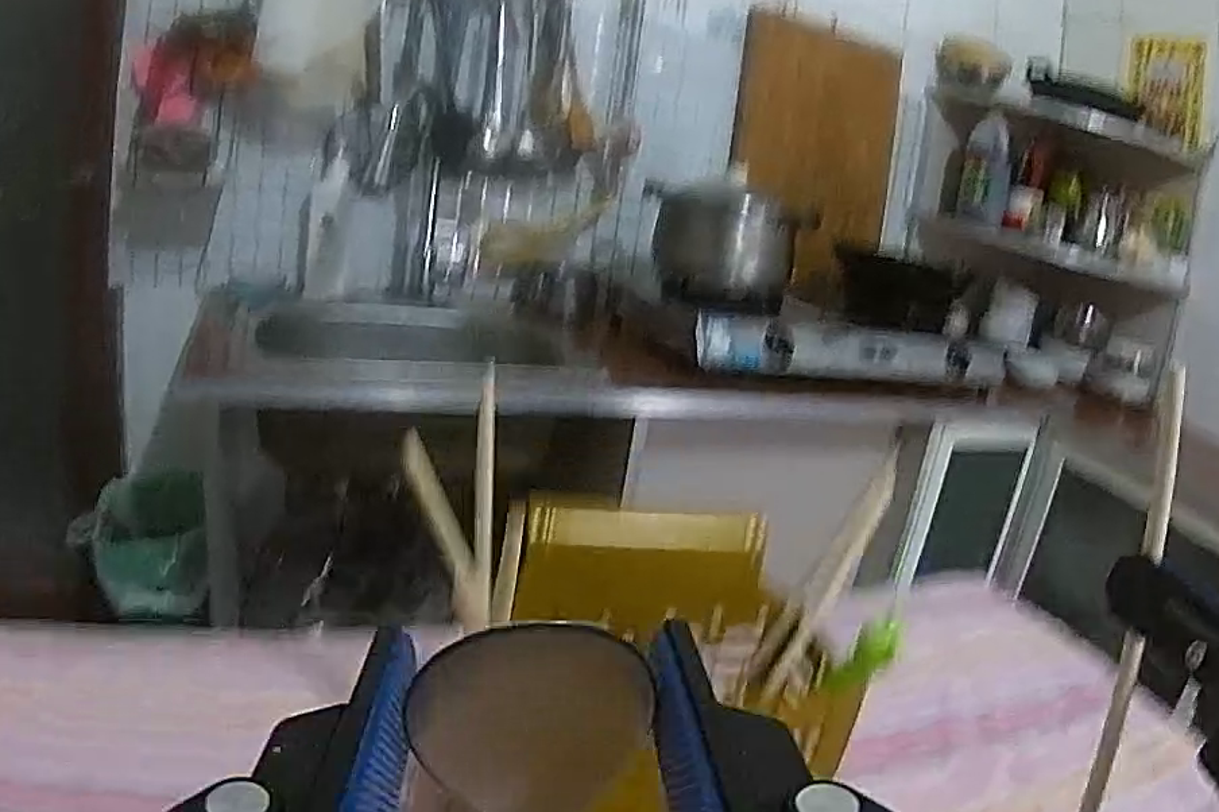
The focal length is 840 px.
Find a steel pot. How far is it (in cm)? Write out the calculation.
Pixel: (727, 239)
Endpoints: (653, 240), (796, 240)
Apparent size = 796 − 653 = 143 px
True size ≈ 23.9 cm
Distance from the camera = focal length × true size ÷ apparent size = 840 × 23.9 ÷ 143 = 140.4 cm
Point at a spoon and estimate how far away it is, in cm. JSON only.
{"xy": [525, 719], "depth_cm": 11.9}
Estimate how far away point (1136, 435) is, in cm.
136.9
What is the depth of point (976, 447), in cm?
138.0
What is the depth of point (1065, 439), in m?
1.367
